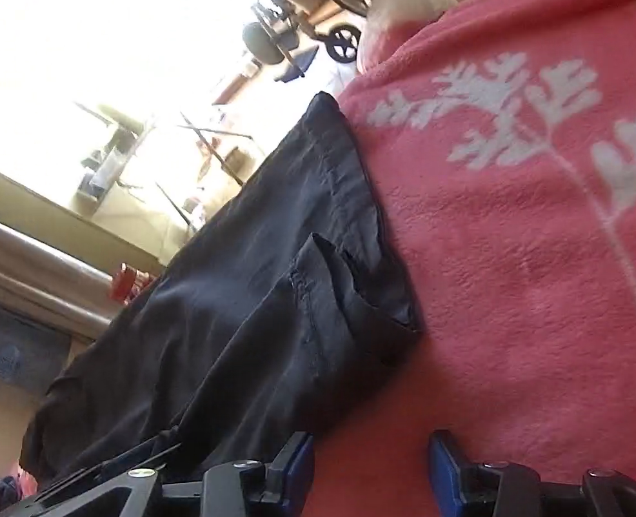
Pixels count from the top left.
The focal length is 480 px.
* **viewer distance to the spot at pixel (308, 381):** 6.9 inches
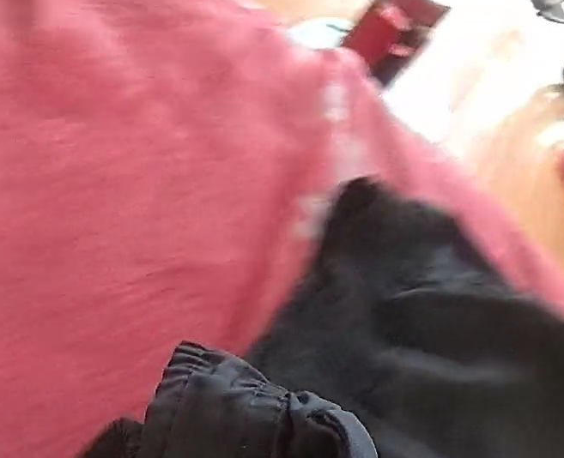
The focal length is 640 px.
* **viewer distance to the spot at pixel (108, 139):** 10.9 inches
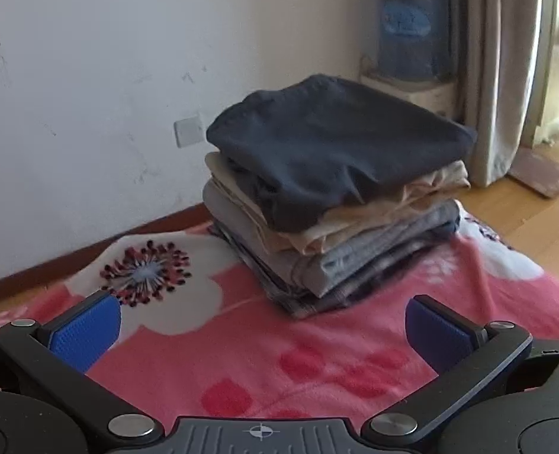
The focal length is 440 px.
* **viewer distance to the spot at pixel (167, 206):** 50.6 inches
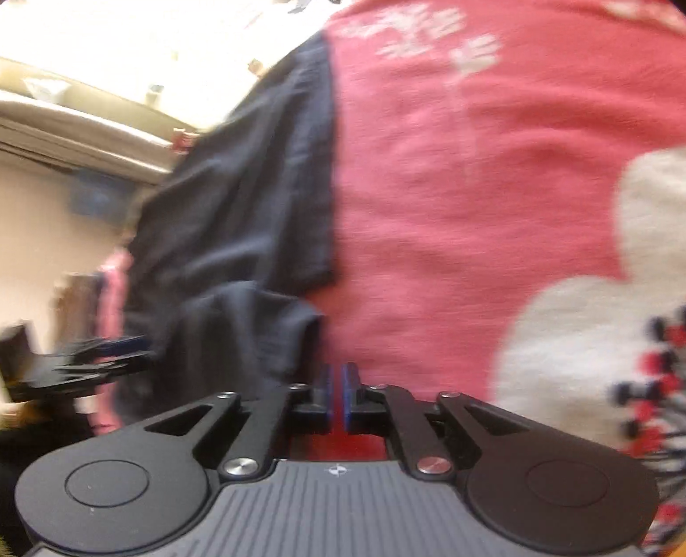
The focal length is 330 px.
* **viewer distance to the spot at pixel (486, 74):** 6.2 inches
